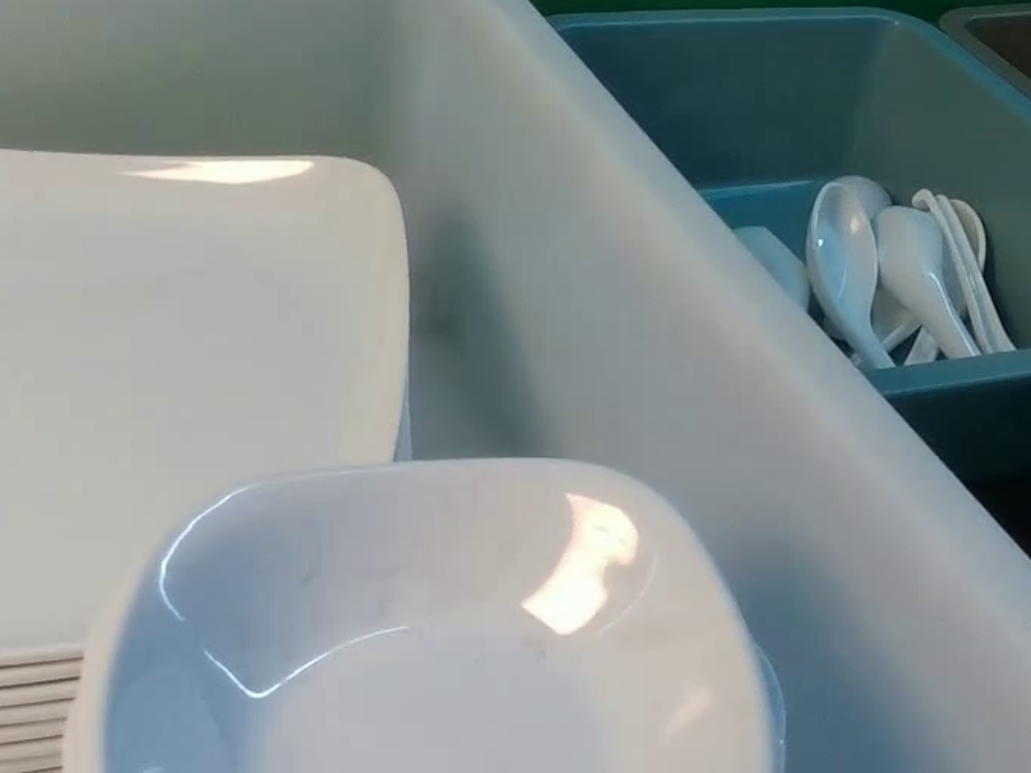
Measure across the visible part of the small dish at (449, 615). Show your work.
True span ≈ 12.8 cm
Edge pixels: (104, 616), (740, 616)
Apparent span = 740 - 104 = 636 px
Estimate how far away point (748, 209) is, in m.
0.710
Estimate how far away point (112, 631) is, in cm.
27.3
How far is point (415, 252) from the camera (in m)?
0.585
